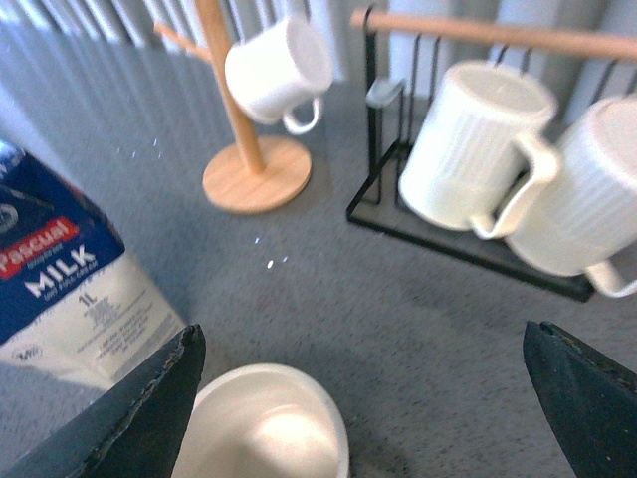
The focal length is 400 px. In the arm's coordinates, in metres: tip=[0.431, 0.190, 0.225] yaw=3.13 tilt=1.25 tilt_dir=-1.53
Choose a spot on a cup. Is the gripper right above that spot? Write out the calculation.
Cup: pixel (264, 423)
Going straight down, the gripper lands: below the image
Error right in the image ≈ -0.074 m
Error up in the image ≈ 0.038 m
Image right, in the arm's axes = (cos(yaw), sin(yaw)) = (cos(3.13), sin(3.13)) = (-1.000, 0.012)
Image up, in the arm's axes = (-sin(yaw), cos(yaw)) = (-0.012, -1.000)
Move = error right × image right + error up × image up = -0.074 × (-1.000, 0.012) + 0.038 × (-0.012, -1.000) = (0.074, -0.039) m
Goal = tip + move = (0.431, 0.190) + (0.074, -0.039) = (0.505, 0.151) m
Distance to move = √(0.074² + (-0.039)²) = 0.084 m
Lined up (within 0.02 m)? 0.084 ≥ 0.02, so no
